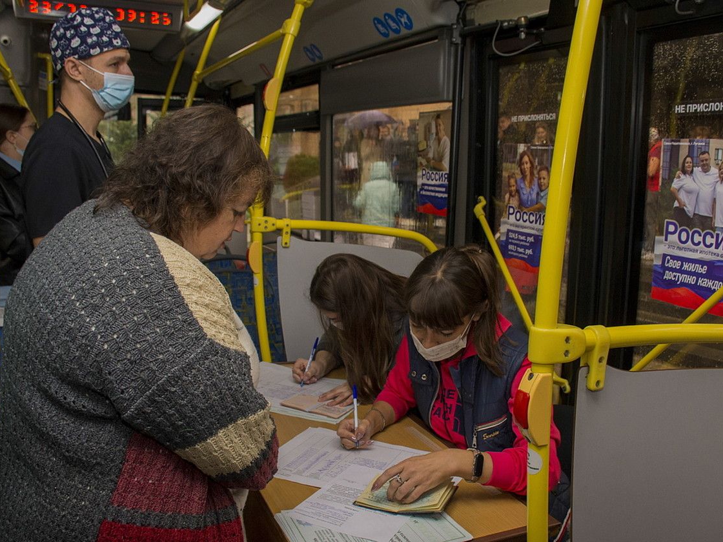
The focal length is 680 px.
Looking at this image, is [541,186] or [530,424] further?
[541,186]

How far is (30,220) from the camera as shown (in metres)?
2.07

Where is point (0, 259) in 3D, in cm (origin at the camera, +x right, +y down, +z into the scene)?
(-147, -5, 282)

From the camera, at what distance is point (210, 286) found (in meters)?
1.12

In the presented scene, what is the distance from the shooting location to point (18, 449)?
1.13 meters

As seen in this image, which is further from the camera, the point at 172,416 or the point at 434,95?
the point at 434,95

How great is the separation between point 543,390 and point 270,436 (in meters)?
0.48

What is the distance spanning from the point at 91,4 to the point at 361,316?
316cm

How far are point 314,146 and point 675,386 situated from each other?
4.49 meters

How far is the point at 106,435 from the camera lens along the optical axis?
106cm

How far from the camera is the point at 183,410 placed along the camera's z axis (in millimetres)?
1018

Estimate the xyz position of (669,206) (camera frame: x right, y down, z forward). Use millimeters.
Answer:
(1134, -239, 2454)

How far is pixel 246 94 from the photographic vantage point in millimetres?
7134

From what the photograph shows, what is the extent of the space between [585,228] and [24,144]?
276 centimetres

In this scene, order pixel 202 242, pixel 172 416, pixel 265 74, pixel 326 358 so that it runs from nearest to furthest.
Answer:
pixel 172 416 → pixel 202 242 → pixel 326 358 → pixel 265 74

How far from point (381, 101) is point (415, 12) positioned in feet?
2.39

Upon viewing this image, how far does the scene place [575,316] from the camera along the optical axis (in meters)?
2.84

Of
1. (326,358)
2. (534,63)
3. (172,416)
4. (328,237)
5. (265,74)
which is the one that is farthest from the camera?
(265,74)

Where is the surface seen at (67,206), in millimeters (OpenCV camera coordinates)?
(-879, -194, 2063)

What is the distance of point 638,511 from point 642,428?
0.17 meters

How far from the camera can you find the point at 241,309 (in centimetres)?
340

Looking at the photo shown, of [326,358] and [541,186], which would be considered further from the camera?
[541,186]

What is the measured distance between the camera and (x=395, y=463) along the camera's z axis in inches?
68.9
